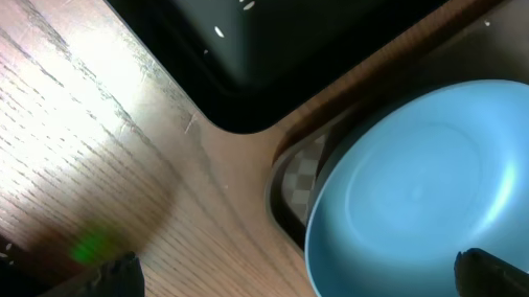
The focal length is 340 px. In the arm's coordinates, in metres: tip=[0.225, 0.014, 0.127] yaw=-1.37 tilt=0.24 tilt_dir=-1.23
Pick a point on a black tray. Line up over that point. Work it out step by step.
Black tray: at (342, 4)
Spot straight below the gripper: (253, 137)
Error right in the picture ≈ 0.059 m
Error up in the picture ≈ 0.065 m
Picture right, in the arm's axes = (cos(yaw), sin(yaw)) = (cos(-1.37), sin(-1.37)) = (0.199, -0.980)
Picture up, in the arm's axes = (-sin(yaw), cos(yaw)) = (0.980, 0.199)
Move = error right · picture right + error up · picture up = 0.059 · (0.199, -0.980) + 0.065 · (0.980, 0.199) = (0.075, -0.045) m
New position = tip + move = (0.225, 0.014) + (0.075, -0.045) = (0.300, -0.031) m
Distance to move = √(0.075² + (-0.045)²) = 0.087 m
Lined up already (within 0.02 m)? 0.087 ≥ 0.02, so no
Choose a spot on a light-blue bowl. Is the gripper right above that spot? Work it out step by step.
Light-blue bowl: at (454, 180)
Spot straight below the gripper: (253, 137)
Error right in the picture ≈ 0.161 m
Error up in the picture ≈ -0.062 m
Picture right, in the arm's axes = (cos(yaw), sin(yaw)) = (cos(-1.37), sin(-1.37)) = (0.199, -0.980)
Picture up, in the arm's axes = (-sin(yaw), cos(yaw)) = (0.980, 0.199)
Move = error right · picture right + error up · picture up = 0.161 · (0.199, -0.980) + (-0.062) · (0.980, 0.199) = (-0.029, -0.170) m
New position = tip + move = (0.225, 0.014) + (-0.029, -0.170) = (0.196, -0.156) m
Distance to move = √((-0.029)² + (-0.170)²) = 0.172 m
Lined up (within 0.02 m)? 0.172 ≥ 0.02, so no
